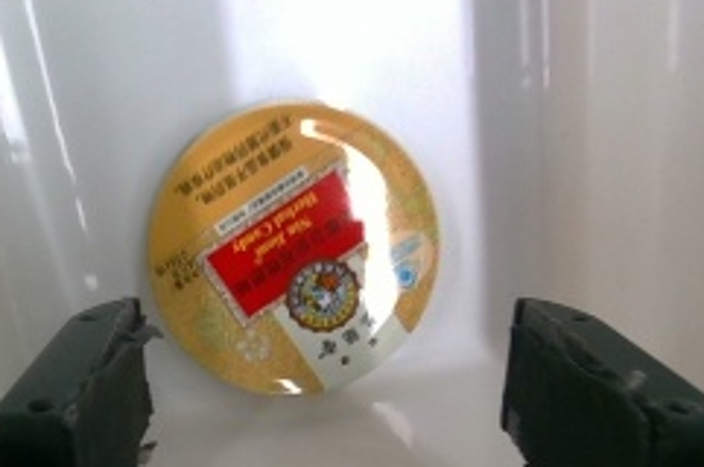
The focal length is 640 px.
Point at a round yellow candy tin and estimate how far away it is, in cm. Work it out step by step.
Location: (293, 229)
Edges: (295, 103), (295, 392)
Apparent size = 392 − 103 = 289 px
Real size ≈ 6.7 cm
Distance from the camera = focal length × real size / apparent size = 640 × 6.7 / 289 = 14.8 cm
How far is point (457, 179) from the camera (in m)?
0.173
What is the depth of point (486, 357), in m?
0.187
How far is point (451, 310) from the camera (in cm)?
18.2
